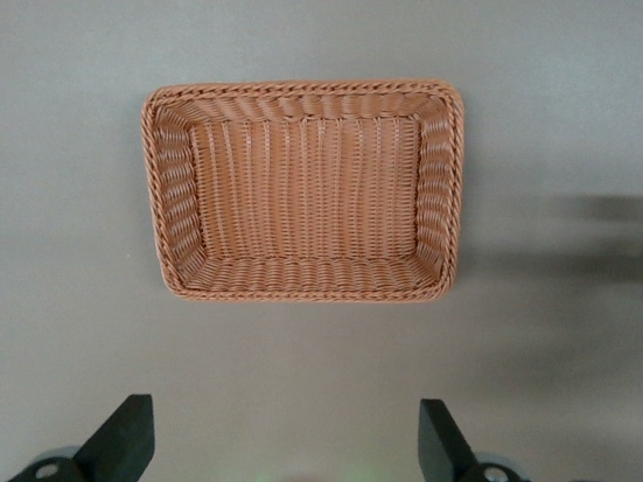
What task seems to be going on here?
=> Unclear; possibly about to use the basket
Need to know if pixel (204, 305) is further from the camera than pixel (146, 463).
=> Yes
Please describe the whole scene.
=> An empty rectangular woven basket in an orange-brown colour sits on a plain grey surface, seen from above. Two dark gripper fingers reach in from the bottom edge of the photo. A blurry dark shadow or reflection shows on the surface at the right.
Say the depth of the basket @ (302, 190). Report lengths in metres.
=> About 0.56 m
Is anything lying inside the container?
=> No, it's empty
